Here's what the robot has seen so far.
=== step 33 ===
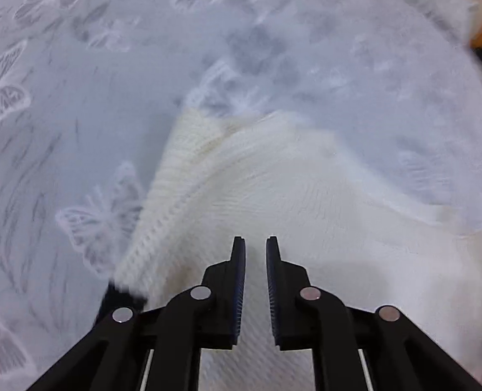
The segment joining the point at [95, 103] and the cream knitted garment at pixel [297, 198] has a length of 18.9cm.
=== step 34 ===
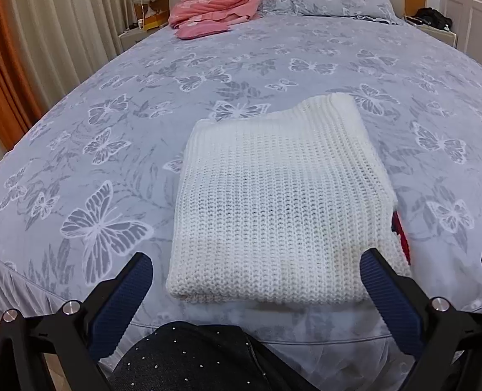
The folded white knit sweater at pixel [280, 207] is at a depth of 22.4cm.
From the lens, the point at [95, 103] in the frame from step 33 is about 18.2cm away.
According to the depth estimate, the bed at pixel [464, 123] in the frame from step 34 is 36.6cm from the camera.
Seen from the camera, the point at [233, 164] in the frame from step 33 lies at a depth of 20.0cm.
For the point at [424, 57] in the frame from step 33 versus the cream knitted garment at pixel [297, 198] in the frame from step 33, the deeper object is the point at [424, 57] in the frame from step 33.
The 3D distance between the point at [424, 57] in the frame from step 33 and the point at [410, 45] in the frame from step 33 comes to 5.3cm.
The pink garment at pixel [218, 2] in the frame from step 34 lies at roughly 118.7cm from the camera.
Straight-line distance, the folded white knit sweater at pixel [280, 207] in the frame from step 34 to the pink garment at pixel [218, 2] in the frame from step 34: 149.4cm.
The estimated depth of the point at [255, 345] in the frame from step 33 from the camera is 16.0cm.
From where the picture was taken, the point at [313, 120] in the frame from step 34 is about 29.0cm away.
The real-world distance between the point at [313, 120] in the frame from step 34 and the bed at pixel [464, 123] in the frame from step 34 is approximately 38.9cm.
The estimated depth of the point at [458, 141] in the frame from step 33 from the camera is 36.1cm.
